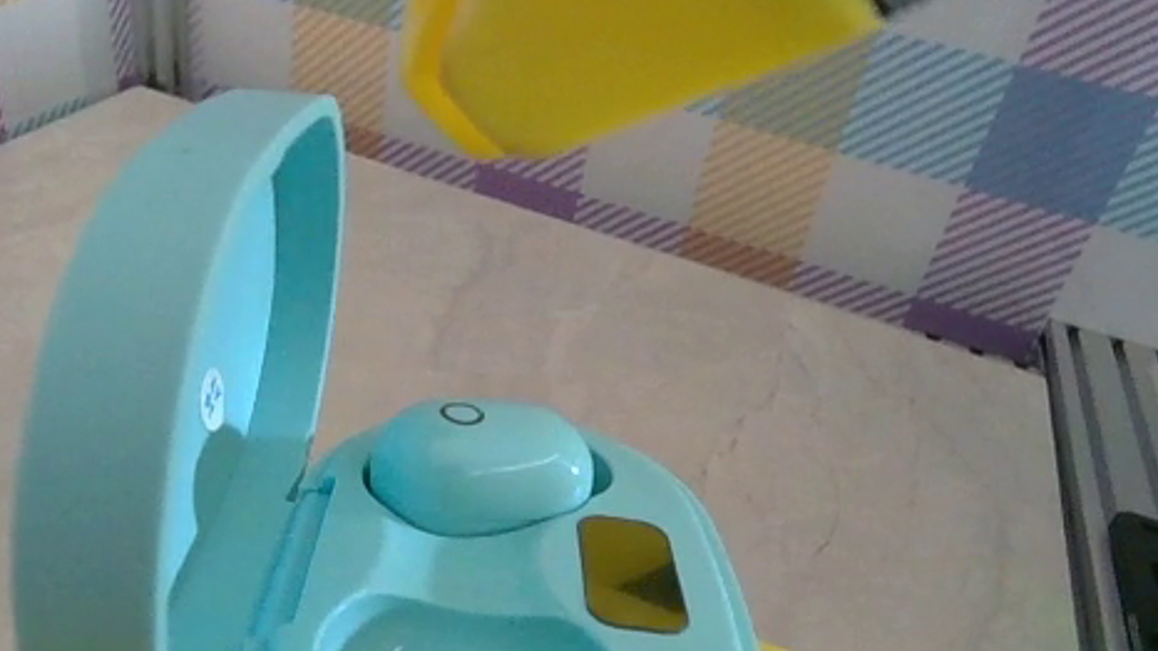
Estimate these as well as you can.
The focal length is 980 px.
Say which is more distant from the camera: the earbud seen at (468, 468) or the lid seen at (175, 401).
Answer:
My answer is the earbud.
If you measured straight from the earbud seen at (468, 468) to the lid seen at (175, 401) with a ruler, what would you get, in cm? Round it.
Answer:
approx 4 cm
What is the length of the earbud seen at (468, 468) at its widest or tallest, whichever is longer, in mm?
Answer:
21 mm end to end.
